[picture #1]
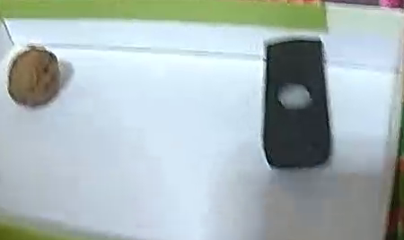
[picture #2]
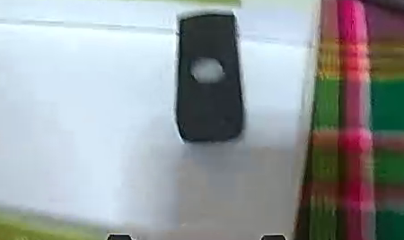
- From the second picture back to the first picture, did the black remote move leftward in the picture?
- No
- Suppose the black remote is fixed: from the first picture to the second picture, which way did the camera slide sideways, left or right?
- Right
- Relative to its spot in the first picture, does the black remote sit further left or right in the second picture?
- Left
